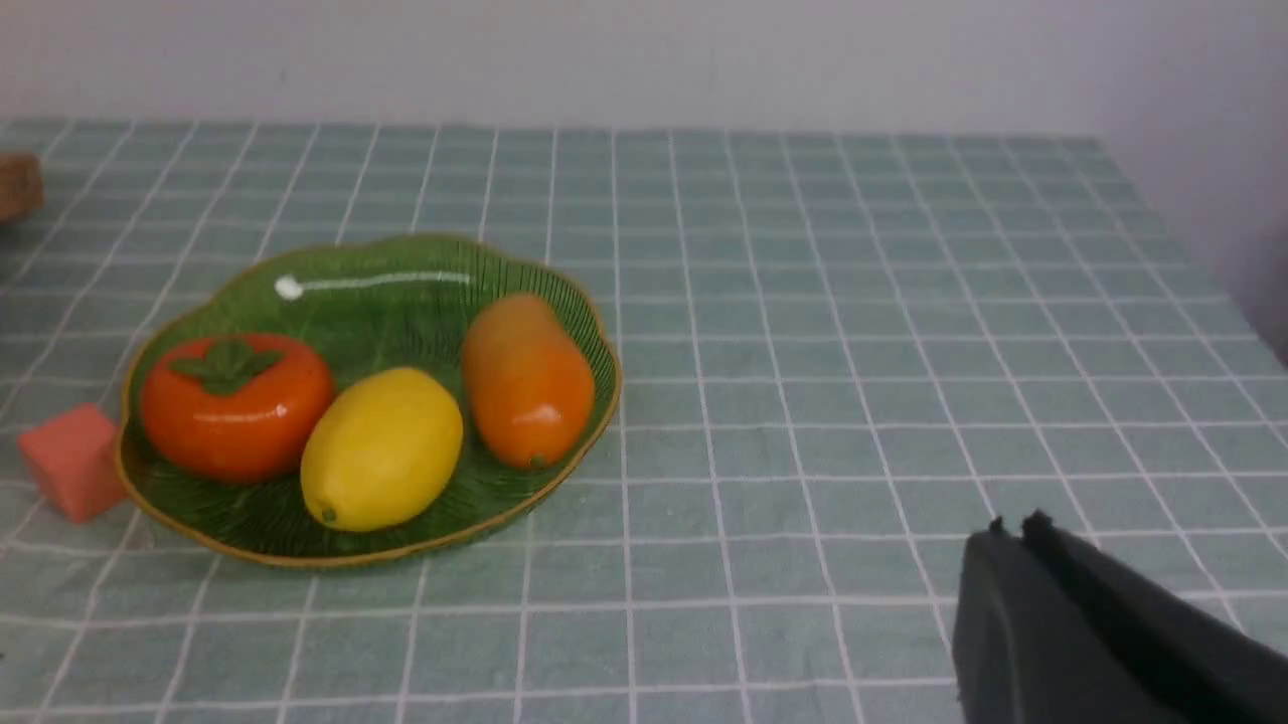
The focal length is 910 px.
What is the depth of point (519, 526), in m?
0.46
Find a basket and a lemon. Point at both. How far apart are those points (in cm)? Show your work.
Basket: pixel (20, 164), depth ≈ 60.8 cm
Lemon: pixel (382, 450), depth ≈ 42.0 cm
Gap across the image ≈ 34.7 cm
Depth gap = 60.8 − 42.0 = 18.8 cm
Straight-line distance = √(gap across the image² + depth gap²) = √(34.7² + 18.8²) = 39.5 cm
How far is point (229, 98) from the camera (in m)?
0.77
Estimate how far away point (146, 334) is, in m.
0.56
